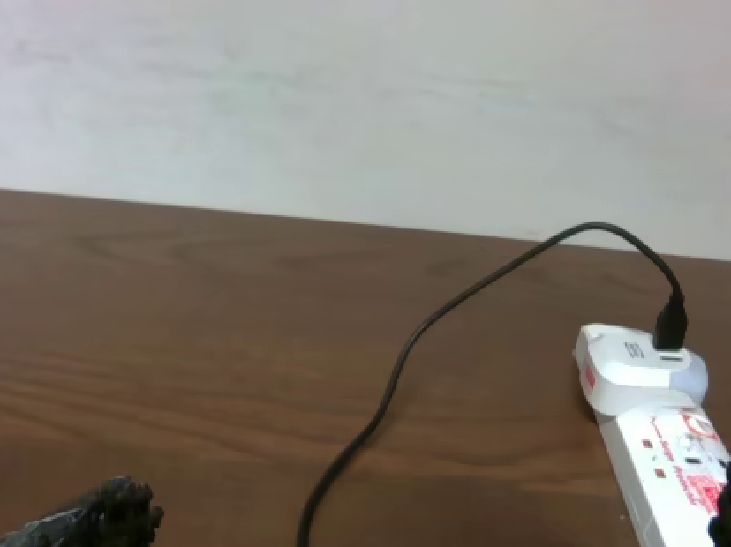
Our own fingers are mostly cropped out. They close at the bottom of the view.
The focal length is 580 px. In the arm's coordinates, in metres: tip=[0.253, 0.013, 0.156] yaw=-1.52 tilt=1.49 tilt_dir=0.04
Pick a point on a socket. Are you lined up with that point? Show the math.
Socket: pixel (668, 491)
Spot straight below the gripper: below the image
Gap right in the image ≈ 0.139 m
Gap up in the image ≈ 0.145 m
Image right, in the arm's axes = (cos(yaw), sin(yaw)) = (cos(-1.52), sin(-1.52)) = (0.051, -0.999)
Image up, in the arm's axes = (-sin(yaw), cos(yaw)) = (0.999, 0.051)
Move = gap right × image right + gap up × image up = 0.139 × (0.051, -0.999) + 0.145 × (0.999, 0.051) = (0.152, -0.131) m
Target = tip + move = (0.253, 0.013) + (0.152, -0.131) = (0.405, -0.118) m
Length of the move = √(0.152² + (-0.131)²) = 0.201 m
Lined up (within 0.02 m)? 0.201 ≥ 0.02, so no
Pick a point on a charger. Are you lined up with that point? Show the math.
Charger: pixel (385, 392)
Spot straight below the gripper: below the image
Gap right in the image ≈ -0.010 m
Gap up in the image ≈ 0.239 m
Image right, in the arm's axes = (cos(yaw), sin(yaw)) = (cos(-1.52), sin(-1.52)) = (0.051, -0.999)
Image up, in the arm's axes = (-sin(yaw), cos(yaw)) = (0.999, 0.051)
Move = gap right × image right + gap up × image up = -0.010 × (0.051, -0.999) + 0.239 × (0.999, 0.051) = (0.238, 0.022) m
Target = tip + move = (0.253, 0.013) + (0.238, 0.022) = (0.491, 0.035) m
Length of the move = √(0.238² + 0.022²) = 0.239 m
Lined up (within 0.02 m)? 0.239 ≥ 0.02, so no
